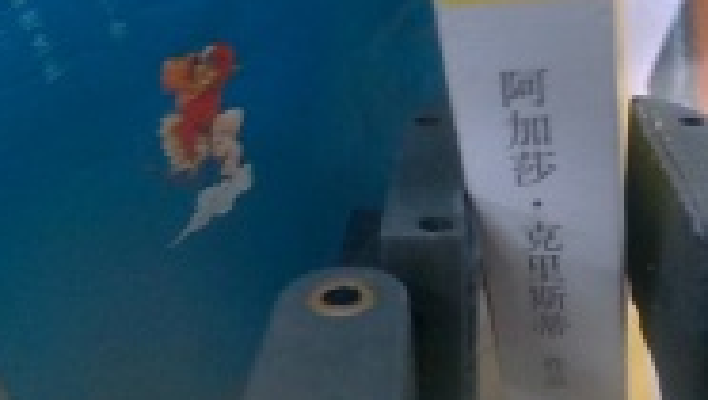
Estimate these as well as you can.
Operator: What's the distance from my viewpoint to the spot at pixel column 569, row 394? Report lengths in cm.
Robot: Estimated at 9.4 cm.
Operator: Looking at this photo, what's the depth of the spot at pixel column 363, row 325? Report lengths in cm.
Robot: 7.0 cm.
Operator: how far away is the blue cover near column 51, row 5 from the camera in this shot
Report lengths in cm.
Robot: 12.7 cm.
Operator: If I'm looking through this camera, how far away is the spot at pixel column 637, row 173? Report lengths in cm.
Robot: Depth: 8.8 cm.
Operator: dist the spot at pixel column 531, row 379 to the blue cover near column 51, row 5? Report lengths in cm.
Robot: I'd say 8.7 cm.
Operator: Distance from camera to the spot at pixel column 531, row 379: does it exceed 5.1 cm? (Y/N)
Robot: Y.
